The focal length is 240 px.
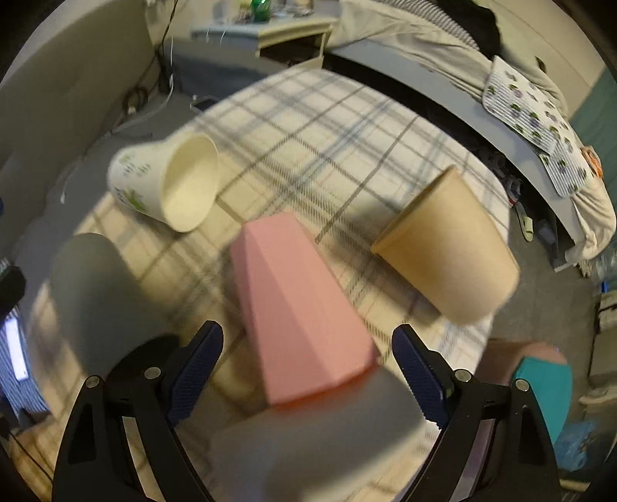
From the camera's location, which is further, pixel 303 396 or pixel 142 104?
pixel 142 104

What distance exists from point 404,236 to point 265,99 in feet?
0.820

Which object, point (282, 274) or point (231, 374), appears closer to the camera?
point (282, 274)

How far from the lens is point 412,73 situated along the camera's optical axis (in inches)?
28.85

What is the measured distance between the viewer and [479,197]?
23.4 cm

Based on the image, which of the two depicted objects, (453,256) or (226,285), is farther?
(226,285)

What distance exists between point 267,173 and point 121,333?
174mm

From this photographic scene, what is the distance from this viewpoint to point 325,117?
9.66 inches

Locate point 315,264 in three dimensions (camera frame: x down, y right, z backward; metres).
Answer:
(0.002, 0.004, -0.125)

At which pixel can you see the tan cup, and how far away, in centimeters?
(447,247), 11.8 centimeters

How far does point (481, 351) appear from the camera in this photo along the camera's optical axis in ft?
0.540

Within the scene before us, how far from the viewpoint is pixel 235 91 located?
1.513 ft

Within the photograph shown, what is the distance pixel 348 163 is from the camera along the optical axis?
8.67 inches

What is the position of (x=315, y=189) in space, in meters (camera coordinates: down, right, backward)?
(-0.062, 0.006, -0.204)

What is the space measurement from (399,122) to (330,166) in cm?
14.6

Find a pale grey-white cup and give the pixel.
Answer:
(316, 452)

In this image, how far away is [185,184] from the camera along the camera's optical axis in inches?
6.21

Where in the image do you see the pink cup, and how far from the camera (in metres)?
(297,305), 0.110 metres

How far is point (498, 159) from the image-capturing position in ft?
3.017

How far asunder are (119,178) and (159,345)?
0.127 metres
